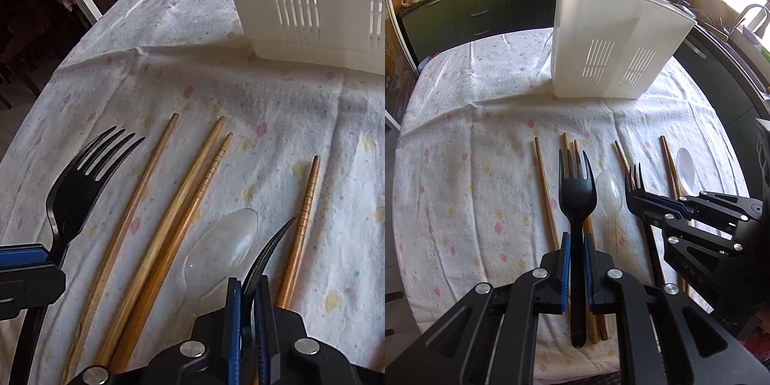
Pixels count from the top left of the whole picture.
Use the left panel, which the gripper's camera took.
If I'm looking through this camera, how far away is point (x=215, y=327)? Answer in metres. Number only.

0.090

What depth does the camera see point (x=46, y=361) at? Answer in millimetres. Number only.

159

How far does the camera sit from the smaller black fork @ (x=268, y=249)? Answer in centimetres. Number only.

13.2

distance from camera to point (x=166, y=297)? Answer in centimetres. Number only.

14.8

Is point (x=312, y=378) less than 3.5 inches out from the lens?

yes

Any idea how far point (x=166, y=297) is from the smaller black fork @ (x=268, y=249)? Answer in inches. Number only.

2.2

